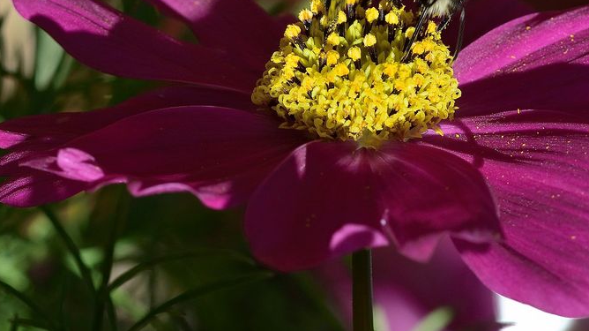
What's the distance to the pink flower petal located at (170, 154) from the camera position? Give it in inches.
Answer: 4.4 in.
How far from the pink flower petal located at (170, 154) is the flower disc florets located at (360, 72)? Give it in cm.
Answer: 2.0 cm.
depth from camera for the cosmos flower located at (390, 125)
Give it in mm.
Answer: 120 mm.
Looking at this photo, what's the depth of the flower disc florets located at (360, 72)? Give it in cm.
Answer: 12.3 cm.
